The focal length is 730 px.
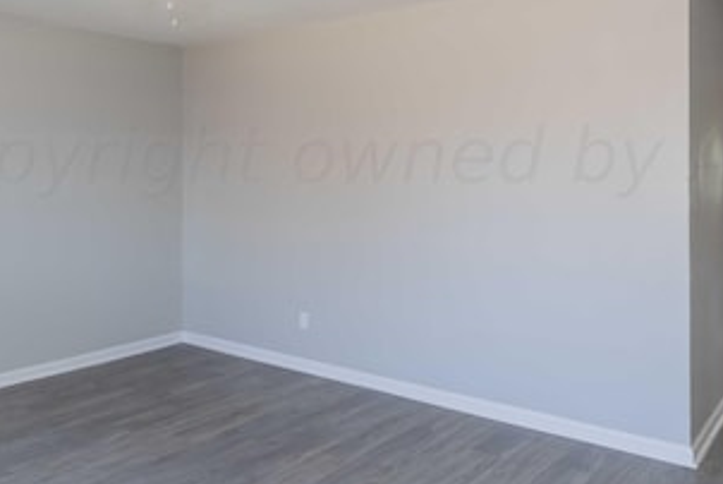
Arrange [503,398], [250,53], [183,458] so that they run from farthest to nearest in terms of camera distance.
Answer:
1. [250,53]
2. [503,398]
3. [183,458]

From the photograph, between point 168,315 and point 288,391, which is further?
point 168,315

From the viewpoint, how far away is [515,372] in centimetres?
463

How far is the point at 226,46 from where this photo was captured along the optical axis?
5660mm

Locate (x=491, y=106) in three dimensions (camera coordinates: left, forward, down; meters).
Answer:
(-0.75, 4.55, -0.82)

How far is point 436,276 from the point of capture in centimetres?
485

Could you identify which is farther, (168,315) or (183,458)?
(168,315)

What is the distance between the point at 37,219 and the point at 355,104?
2.37 meters

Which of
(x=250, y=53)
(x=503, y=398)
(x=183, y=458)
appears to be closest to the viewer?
(x=183, y=458)

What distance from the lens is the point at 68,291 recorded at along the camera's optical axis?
16.8 feet

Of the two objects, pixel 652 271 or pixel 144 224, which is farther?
pixel 144 224

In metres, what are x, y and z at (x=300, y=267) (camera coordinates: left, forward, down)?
(0.47, 5.44, 0.17)

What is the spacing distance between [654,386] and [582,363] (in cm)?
36

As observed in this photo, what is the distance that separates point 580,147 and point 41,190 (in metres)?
3.48

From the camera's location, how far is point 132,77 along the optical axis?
5467 mm

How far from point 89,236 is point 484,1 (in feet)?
10.5

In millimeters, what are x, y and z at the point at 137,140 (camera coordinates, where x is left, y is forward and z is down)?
(1777, 5567, -803)

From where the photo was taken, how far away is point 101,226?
534cm

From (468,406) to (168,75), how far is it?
337 centimetres

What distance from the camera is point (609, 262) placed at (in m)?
4.29

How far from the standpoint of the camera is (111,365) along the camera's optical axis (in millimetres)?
5363

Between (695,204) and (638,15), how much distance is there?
3.35 feet

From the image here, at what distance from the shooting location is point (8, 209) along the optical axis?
15.3 feet
